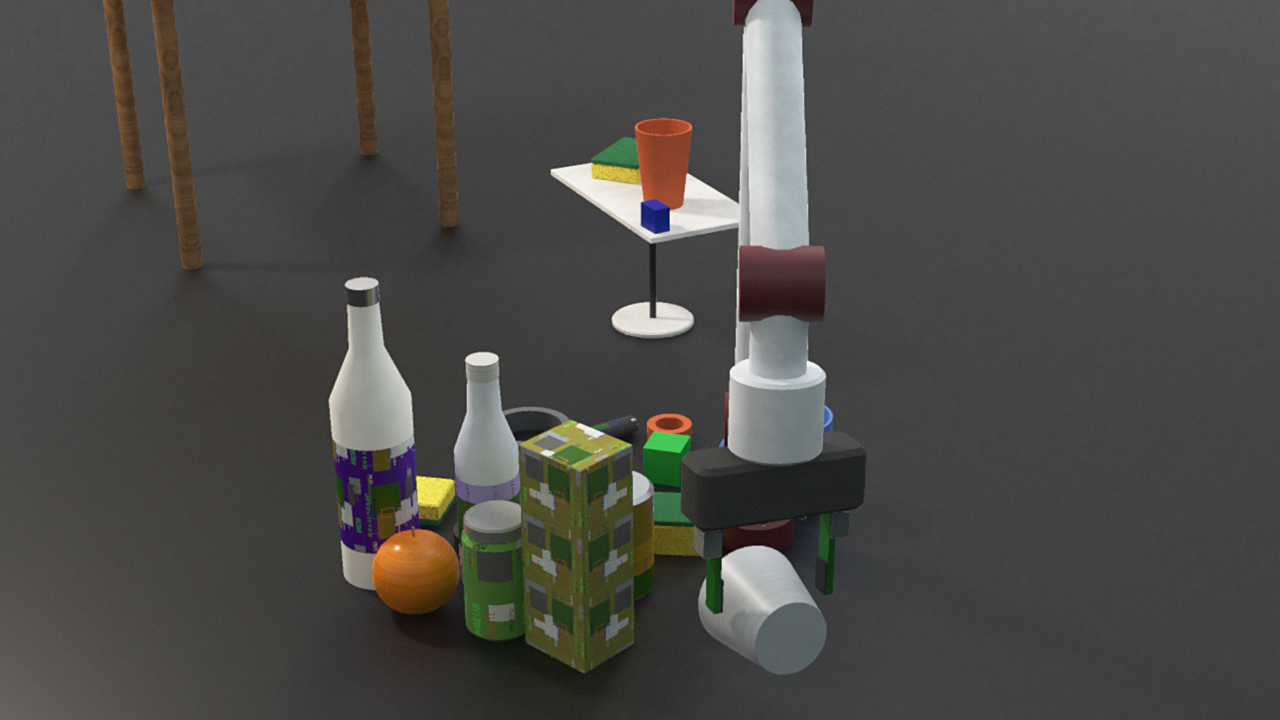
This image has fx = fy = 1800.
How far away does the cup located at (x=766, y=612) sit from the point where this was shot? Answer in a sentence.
I'd estimate 1.43 m.
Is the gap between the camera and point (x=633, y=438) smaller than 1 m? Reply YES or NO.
NO
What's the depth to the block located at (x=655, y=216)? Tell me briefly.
Roughly 2.10 m.
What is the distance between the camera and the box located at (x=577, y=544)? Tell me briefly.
Looks like 1.55 m.
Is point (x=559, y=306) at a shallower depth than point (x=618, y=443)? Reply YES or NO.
NO
